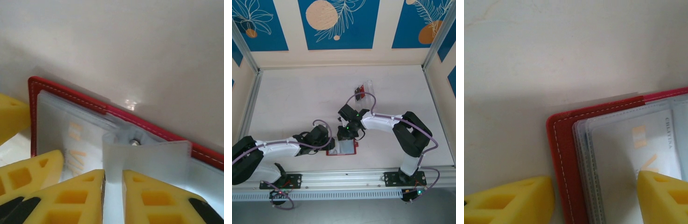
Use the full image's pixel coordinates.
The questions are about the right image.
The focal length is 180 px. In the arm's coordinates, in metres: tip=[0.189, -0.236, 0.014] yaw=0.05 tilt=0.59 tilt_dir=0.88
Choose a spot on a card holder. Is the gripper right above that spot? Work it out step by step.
Card holder: at (562, 154)
Spot straight below the gripper: (592, 180)
Error right in the image ≈ -0.017 m
Error up in the image ≈ 0.017 m
Image right, in the arm's axes = (cos(yaw), sin(yaw)) = (cos(0.05), sin(0.05)) = (0.999, 0.050)
Image up, in the arm's axes = (-sin(yaw), cos(yaw)) = (-0.050, 0.999)
Move = error right × image right + error up × image up = -0.017 × (0.999, 0.050) + 0.017 × (-0.050, 0.999) = (-0.018, 0.016) m
New position = tip + move = (0.189, -0.236) + (-0.018, 0.016) = (0.171, -0.220) m
Distance to move = √((-0.018)² + 0.016²) = 0.024 m
Lined up (within 0.02 m)? 0.024 ≥ 0.02, so no
